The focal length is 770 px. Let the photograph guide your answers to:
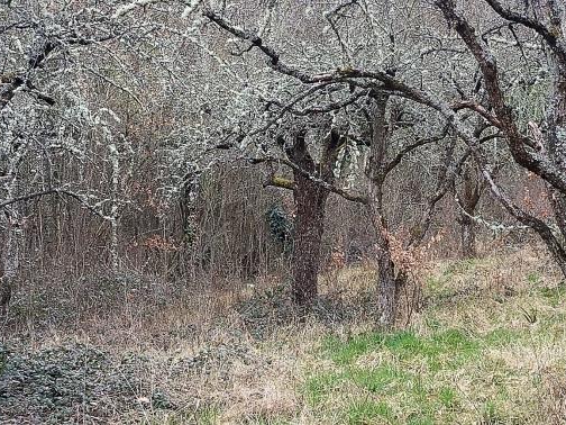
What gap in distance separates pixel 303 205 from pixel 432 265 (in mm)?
3225

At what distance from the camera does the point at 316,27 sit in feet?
36.9

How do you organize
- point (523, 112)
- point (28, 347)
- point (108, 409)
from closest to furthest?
point (108, 409), point (28, 347), point (523, 112)

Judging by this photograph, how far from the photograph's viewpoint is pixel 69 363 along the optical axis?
734cm

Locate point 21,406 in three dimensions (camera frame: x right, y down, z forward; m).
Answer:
(-2.10, 1.56, 6.04)

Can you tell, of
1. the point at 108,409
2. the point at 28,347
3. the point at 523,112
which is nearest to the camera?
the point at 108,409

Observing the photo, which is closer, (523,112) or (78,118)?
(78,118)

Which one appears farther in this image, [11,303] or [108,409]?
[11,303]

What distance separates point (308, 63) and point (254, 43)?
17.3 ft

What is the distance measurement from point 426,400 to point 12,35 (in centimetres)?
436

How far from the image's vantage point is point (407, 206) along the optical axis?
1860 cm

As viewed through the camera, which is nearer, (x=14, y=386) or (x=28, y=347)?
(x=14, y=386)

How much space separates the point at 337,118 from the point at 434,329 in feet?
11.0

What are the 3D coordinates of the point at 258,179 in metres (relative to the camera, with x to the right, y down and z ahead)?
(-0.57, -0.76, 17.86)

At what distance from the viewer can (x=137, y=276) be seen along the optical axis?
14760mm

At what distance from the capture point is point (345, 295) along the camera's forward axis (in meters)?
13.7

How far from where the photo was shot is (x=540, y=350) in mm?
7193

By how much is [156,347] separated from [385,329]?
287cm

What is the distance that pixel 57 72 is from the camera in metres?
5.95

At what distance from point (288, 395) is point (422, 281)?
7.84 meters

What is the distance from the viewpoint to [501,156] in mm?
14654

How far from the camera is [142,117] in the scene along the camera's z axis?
15047 mm

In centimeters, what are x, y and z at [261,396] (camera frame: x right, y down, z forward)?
(-19, 155, 653)
